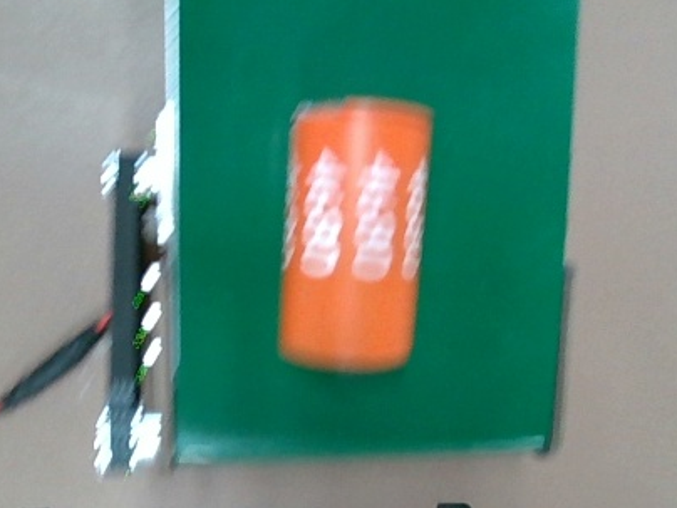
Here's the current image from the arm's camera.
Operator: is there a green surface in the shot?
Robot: yes, there's a flat green surface in the middle.
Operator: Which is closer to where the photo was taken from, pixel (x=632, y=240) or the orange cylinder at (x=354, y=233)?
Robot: That's the orange cylinder at (x=354, y=233).
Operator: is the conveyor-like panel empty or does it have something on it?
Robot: it has an orange cylinder on it.
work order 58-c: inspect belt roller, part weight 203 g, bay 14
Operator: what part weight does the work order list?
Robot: 203 g
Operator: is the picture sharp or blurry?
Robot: blurry, looks like motion blur
